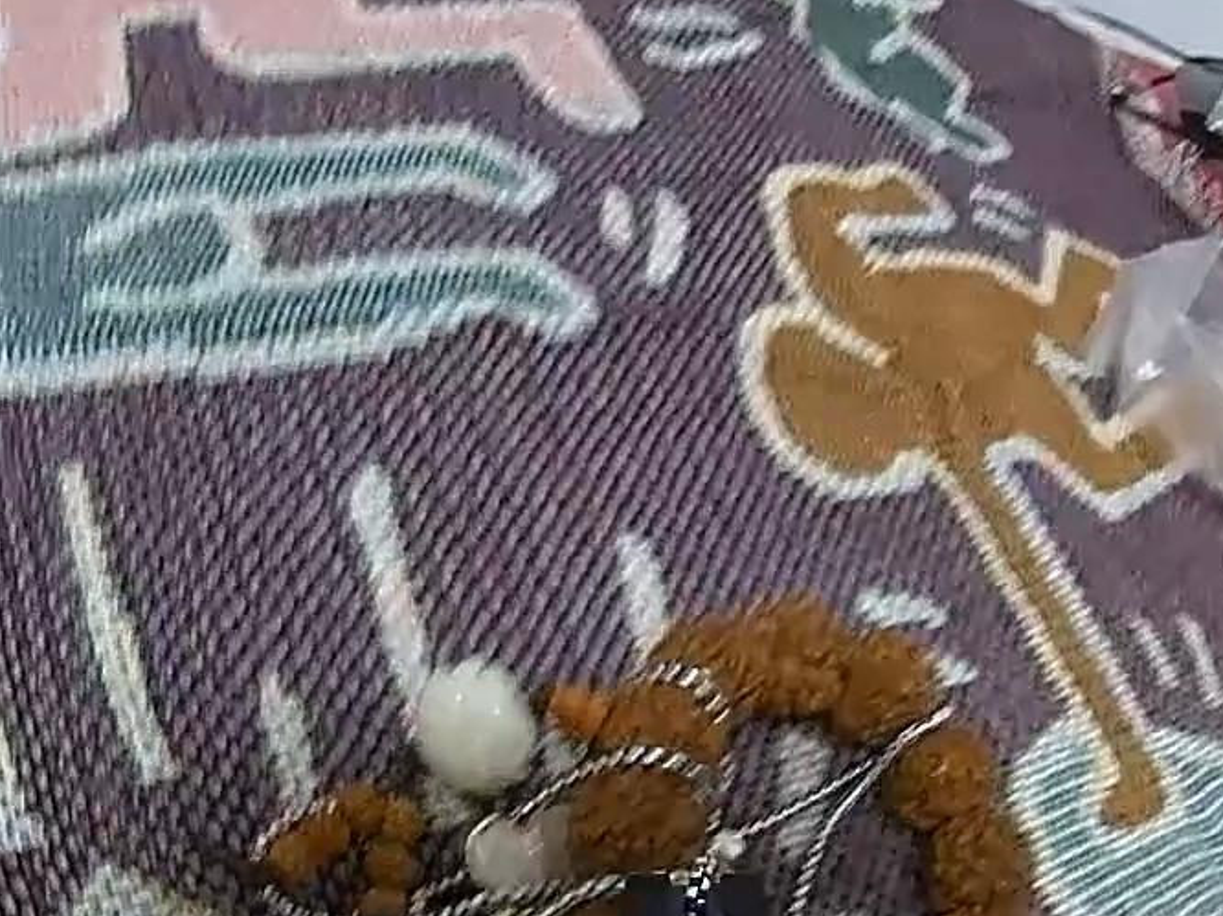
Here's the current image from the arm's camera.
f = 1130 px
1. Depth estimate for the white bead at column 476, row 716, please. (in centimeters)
15.4 centimeters
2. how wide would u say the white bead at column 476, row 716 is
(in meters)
0.017 meters
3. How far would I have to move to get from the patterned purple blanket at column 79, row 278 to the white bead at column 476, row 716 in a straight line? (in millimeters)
113 millimeters
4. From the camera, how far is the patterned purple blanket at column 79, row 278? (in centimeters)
17.7 centimeters
